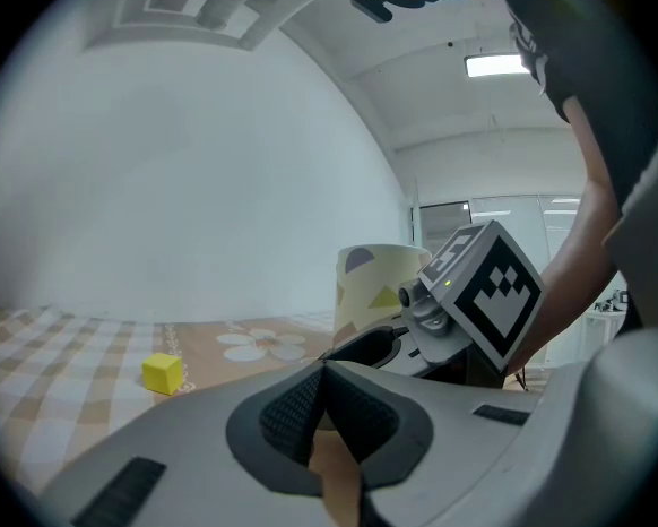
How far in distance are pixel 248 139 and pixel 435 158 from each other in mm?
2969

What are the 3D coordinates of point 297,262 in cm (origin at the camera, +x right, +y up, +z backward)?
(-12.0, 0.3, -65.3)

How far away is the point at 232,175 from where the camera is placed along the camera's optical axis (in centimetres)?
44.6

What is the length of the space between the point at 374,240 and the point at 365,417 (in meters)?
1.286

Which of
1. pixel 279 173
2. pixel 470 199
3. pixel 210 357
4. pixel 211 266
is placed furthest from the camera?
pixel 470 199

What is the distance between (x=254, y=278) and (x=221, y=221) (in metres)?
0.197

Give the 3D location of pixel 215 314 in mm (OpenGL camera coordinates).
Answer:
(-305, -135, -395)

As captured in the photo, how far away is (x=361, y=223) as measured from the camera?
1.115 metres

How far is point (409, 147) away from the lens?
2464 mm

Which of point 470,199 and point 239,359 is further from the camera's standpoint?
point 470,199

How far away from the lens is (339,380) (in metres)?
0.083

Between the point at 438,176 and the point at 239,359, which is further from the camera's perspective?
the point at 438,176

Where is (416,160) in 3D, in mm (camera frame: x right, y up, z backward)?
(1442, 1727, -2423)

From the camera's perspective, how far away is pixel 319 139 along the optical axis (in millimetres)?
804

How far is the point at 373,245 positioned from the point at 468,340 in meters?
0.189

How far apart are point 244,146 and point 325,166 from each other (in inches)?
17.82

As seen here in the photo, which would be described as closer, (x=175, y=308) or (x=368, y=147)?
(x=175, y=308)

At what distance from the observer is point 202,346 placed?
0.748 feet

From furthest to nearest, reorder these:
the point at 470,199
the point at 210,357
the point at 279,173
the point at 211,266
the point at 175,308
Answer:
the point at 470,199 > the point at 279,173 > the point at 211,266 > the point at 175,308 > the point at 210,357

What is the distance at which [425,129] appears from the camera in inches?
85.50

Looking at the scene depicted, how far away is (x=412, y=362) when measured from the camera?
0.306ft

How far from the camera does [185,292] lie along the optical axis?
340 millimetres

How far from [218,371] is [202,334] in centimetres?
16.1
